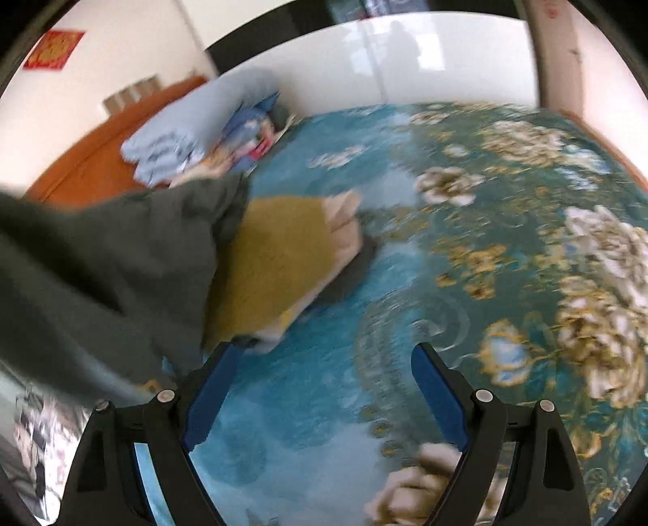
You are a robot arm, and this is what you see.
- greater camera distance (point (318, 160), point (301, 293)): Point (318, 160)
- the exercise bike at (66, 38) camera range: Not found
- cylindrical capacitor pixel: Not visible
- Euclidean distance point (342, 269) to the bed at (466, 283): 7.3 inches
